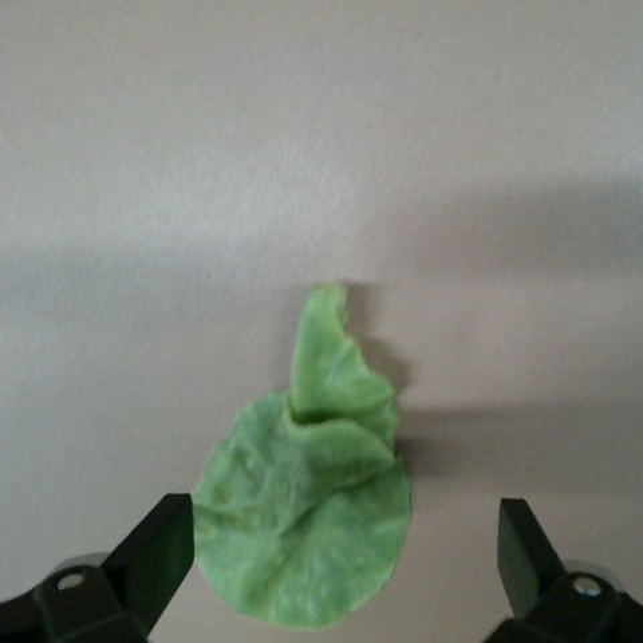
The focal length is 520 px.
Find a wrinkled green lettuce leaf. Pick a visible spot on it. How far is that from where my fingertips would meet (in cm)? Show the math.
Where the fingertips would meet: at (346, 523), depth ≈ 16.4 cm
Wrinkled green lettuce leaf: at (302, 509), depth ≈ 21.1 cm
Ahead = object depth - fingertip depth = 21.1 - 16.4 = 4.7 cm
Right of the fingertips ≈ -2.1 cm
Down from the fingertips ≈ 1.2 cm
Total distance = √(ahead² + right² + down²) = √(4.7² + (-2.1)² + 1.2²) = 5.3 cm
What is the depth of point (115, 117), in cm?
19.4
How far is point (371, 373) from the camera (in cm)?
18.8
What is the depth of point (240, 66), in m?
0.184
